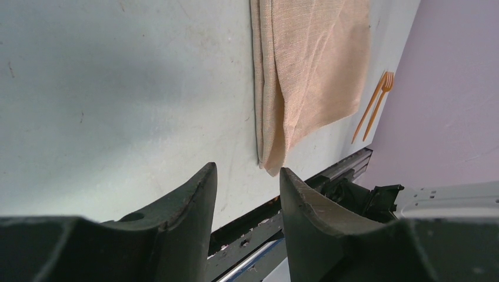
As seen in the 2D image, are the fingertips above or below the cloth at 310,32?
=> Below
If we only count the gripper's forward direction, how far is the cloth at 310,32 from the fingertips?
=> Approximately 14.8 cm
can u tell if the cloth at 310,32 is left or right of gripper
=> Right
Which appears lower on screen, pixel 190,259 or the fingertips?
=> Pixel 190,259
